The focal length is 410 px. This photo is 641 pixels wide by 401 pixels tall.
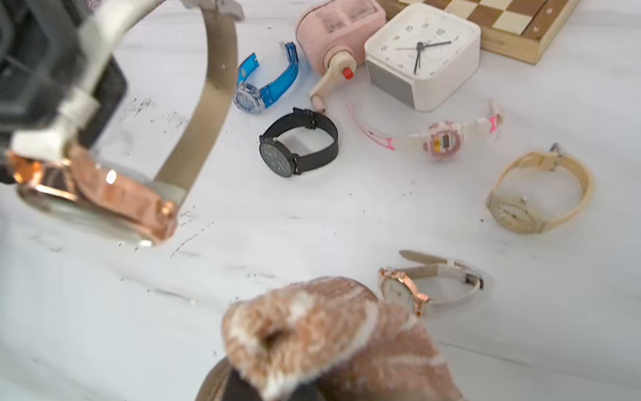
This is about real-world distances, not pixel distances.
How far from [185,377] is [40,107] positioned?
0.314m

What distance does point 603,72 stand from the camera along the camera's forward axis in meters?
0.383

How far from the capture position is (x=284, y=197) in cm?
39.0

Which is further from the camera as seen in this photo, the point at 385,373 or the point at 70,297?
the point at 70,297

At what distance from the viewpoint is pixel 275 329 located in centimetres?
8.4

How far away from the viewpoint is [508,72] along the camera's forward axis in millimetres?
404

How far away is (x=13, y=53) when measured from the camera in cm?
5.9

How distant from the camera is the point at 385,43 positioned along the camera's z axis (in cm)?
40.6

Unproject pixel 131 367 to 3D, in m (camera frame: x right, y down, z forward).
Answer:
(-0.156, 0.124, 0.342)

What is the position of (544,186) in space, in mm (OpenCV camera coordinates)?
(169, -14, 345)

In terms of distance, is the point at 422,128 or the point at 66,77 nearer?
the point at 66,77

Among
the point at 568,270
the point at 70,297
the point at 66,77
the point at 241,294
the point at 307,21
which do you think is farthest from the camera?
the point at 307,21

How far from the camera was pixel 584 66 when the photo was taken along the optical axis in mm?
391

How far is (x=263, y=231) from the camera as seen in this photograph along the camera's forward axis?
377 millimetres

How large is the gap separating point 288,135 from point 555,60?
26.0 cm

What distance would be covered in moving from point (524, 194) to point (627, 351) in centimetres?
10.6

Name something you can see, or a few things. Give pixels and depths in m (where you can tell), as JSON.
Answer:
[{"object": "rose-gold watch", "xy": [99, 196]}, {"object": "striped brown cloth", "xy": [327, 329], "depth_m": 0.082}]

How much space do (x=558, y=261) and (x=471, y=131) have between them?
0.113m
